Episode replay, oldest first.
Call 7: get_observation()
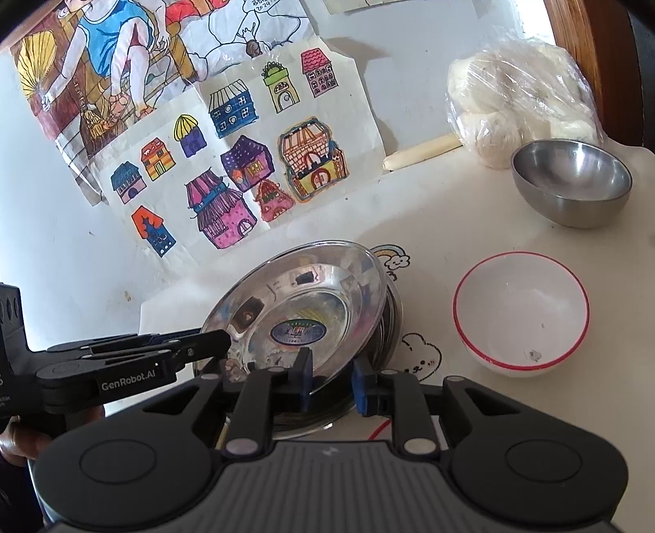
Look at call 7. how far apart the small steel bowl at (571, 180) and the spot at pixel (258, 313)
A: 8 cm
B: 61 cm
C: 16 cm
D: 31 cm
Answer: D
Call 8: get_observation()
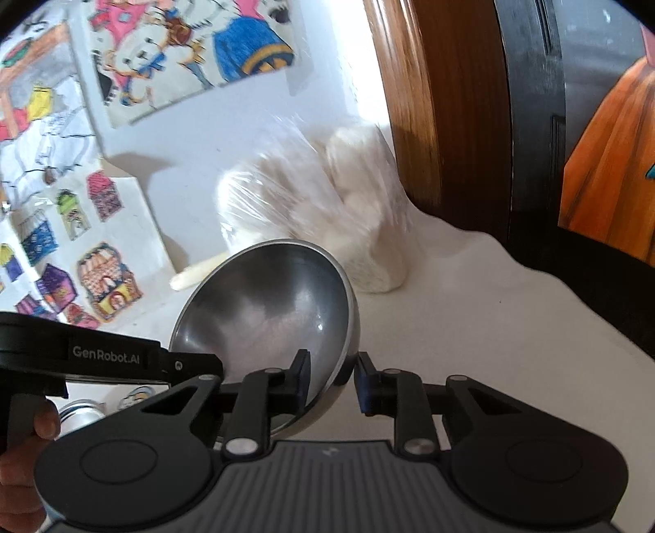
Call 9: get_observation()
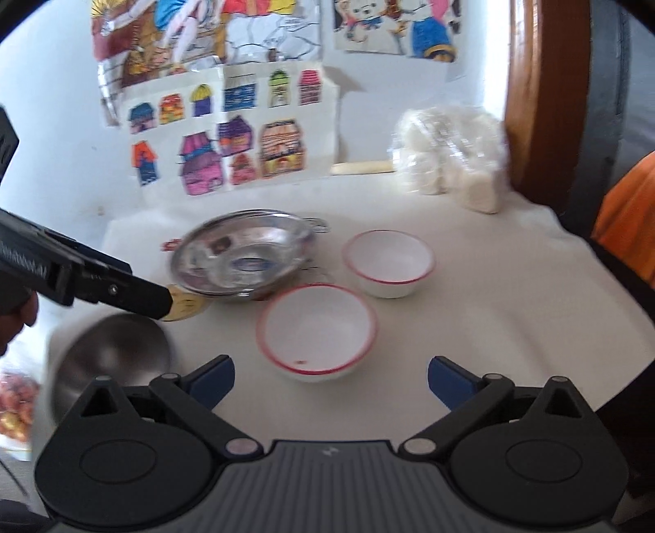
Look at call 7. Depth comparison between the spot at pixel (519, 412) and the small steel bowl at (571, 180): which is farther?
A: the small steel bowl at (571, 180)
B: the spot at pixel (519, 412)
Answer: A
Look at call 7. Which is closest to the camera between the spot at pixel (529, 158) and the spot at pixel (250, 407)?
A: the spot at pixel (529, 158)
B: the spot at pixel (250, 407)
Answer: B
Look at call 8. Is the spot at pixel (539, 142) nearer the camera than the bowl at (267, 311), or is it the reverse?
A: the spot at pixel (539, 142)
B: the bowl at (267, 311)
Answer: B
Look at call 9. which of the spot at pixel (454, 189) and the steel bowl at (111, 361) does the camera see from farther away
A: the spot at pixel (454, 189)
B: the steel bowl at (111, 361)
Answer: A
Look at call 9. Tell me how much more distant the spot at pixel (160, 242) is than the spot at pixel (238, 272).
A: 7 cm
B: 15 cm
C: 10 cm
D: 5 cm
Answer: A
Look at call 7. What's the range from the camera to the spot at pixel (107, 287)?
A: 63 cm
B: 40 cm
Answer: B
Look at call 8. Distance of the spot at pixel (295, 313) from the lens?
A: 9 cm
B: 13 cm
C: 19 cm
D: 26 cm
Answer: C
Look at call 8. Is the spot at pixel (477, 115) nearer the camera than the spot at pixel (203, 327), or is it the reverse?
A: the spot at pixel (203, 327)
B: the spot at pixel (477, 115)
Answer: A
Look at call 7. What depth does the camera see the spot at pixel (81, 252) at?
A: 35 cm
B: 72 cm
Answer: A
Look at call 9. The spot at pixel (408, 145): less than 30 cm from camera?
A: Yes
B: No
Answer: B
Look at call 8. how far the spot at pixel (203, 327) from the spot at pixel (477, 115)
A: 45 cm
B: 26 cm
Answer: A
